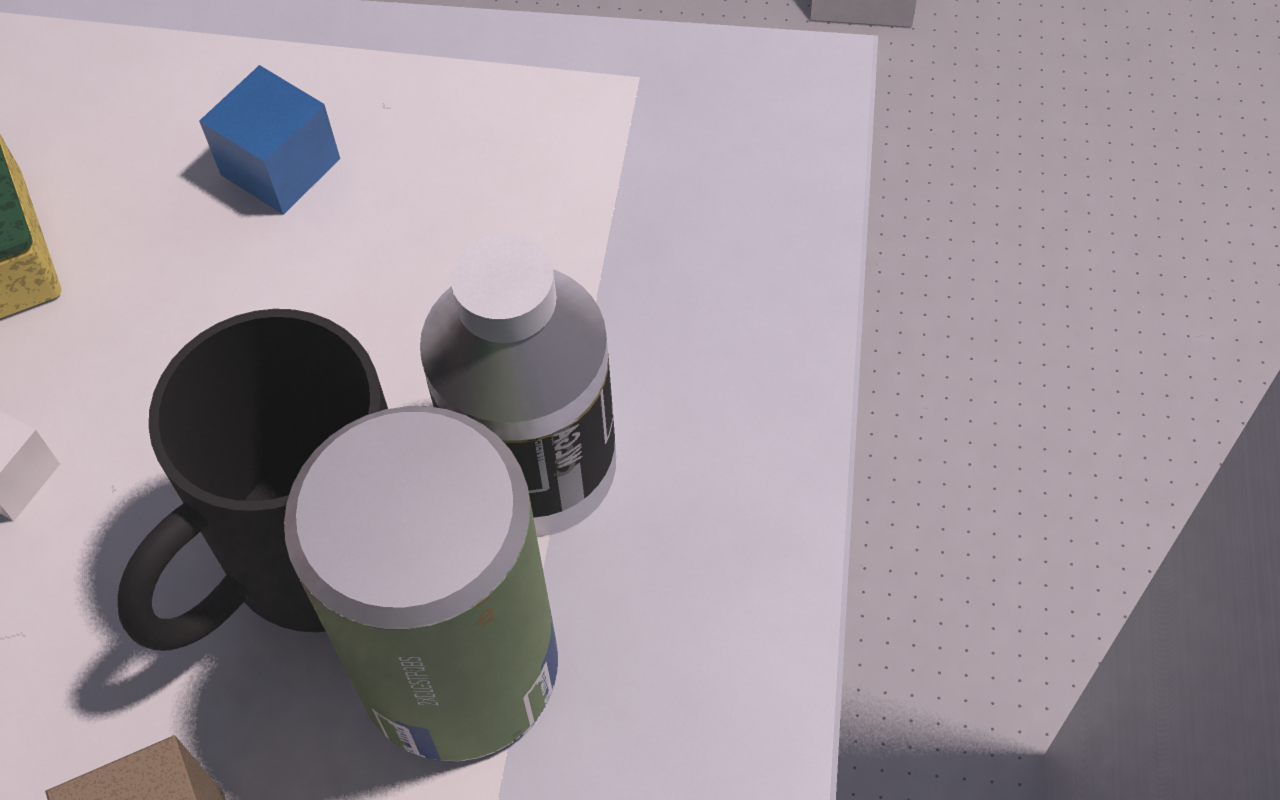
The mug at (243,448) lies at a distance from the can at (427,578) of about 15.1 centimeters.
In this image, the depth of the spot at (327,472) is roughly 44.7 centimeters.
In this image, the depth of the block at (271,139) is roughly 61.7 centimeters.
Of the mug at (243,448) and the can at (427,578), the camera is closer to the can.
